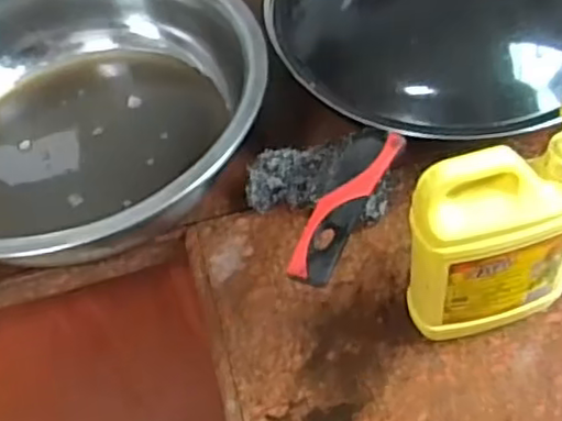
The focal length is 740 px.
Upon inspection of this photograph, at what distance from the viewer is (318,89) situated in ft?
2.182

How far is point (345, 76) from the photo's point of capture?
27.27 inches

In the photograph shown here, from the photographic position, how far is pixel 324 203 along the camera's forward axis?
544 millimetres

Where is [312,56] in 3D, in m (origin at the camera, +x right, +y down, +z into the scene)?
(0.033, -0.148, 0.707)

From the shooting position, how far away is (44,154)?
2.523 ft

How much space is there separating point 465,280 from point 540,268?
6.4cm

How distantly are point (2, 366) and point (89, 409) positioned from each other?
0.608 ft

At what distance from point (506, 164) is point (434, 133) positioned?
0.164 metres

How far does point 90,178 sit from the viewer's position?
2.446 feet

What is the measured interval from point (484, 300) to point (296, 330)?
16.9 cm

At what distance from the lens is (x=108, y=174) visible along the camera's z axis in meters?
0.743

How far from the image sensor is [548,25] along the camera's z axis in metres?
0.700

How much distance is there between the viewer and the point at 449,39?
2.538 ft

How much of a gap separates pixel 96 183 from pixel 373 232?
0.277 m

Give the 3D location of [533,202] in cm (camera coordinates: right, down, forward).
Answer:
(17.0, -0.5, 48.0)

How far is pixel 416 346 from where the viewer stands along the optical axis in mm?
612

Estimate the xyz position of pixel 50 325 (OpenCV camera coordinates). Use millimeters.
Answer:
(-251, 127, 839)

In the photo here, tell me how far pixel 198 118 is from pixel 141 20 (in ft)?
0.361
